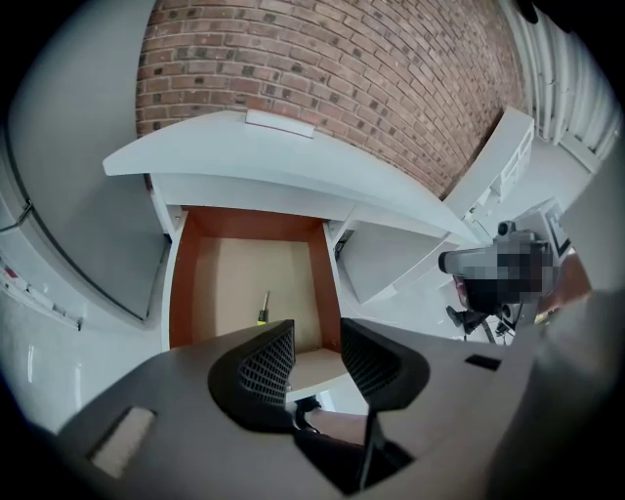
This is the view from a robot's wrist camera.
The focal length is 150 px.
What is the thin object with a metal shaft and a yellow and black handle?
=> It looks like a screwdriver.
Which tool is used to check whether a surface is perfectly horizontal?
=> A spirit level
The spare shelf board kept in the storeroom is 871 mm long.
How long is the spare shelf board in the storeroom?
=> 871 mm
Depth estimate for the surface at (267, 146), please. Round it.
=> Its depth is about 17 centimetres.
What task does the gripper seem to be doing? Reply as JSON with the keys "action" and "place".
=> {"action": "reaching toward a small item, perhaps to pick it up or after putting it down", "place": "open drawer"}
Distance from camera: which is greater, the screwdriver located at (264, 310) or the surface at (361, 339)?
=> That would be the screwdriver located at (264, 310).
What distance is the surface at (306, 200) from the camera at? Round it.
=> Estimated at 22 centimetres.
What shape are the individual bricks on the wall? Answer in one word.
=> Rectangular
